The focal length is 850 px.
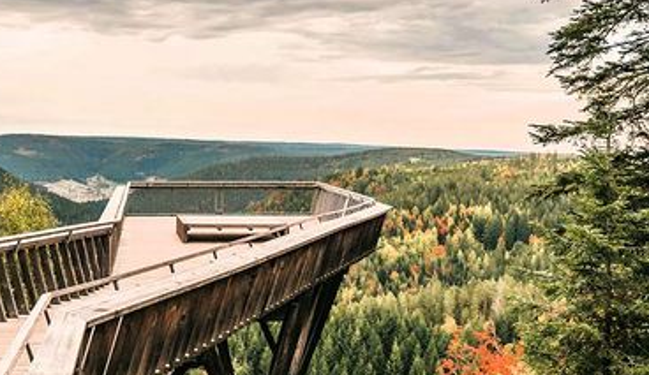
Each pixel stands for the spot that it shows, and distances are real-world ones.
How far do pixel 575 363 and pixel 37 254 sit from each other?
1035 centimetres

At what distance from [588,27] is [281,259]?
10126mm

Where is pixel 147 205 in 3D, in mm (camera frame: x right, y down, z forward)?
(-5648, 563, 26778)

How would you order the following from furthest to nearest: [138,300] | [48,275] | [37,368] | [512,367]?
[512,367], [48,275], [138,300], [37,368]

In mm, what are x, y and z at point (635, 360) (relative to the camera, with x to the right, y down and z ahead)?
(5770, 3221, 16375)

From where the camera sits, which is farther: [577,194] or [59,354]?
[577,194]

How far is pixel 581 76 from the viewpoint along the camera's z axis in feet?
62.3

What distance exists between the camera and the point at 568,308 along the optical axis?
16.8 m

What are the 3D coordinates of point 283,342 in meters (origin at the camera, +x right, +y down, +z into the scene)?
(-0.68, 2.50, 13.73)

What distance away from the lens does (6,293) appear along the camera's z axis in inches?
531

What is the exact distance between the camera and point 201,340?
9599mm

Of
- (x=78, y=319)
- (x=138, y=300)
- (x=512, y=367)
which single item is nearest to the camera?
(x=78, y=319)

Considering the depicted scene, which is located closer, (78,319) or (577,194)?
(78,319)

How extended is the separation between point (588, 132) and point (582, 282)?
354 cm

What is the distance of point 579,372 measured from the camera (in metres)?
17.4

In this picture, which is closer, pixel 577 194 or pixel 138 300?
pixel 138 300

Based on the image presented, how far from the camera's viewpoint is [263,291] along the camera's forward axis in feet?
37.3

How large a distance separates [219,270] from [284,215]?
16.3m

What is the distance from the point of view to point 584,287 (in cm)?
1685

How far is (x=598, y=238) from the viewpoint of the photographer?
15927 millimetres

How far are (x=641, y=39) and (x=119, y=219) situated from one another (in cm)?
1147

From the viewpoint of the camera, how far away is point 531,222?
18.9 m

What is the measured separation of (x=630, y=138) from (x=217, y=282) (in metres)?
12.0
